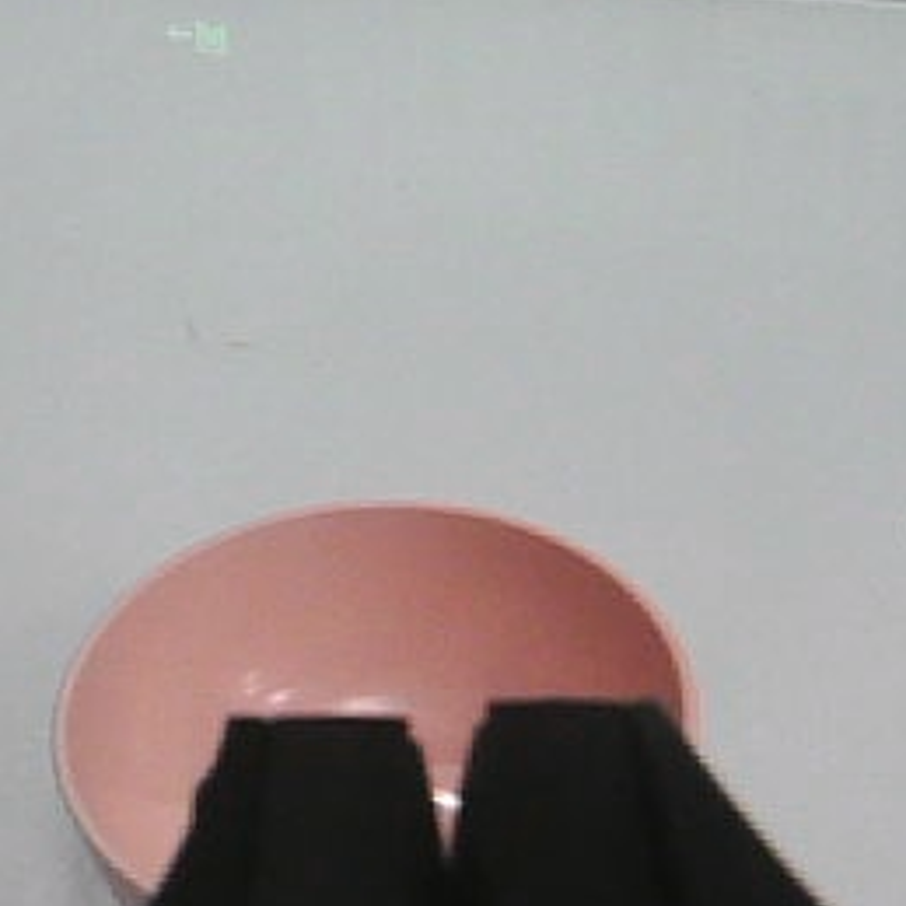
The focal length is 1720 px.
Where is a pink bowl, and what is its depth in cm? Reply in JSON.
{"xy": [390, 610], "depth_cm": 42.1}
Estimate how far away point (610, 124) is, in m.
0.750
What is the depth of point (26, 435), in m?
0.554
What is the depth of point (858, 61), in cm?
79.9
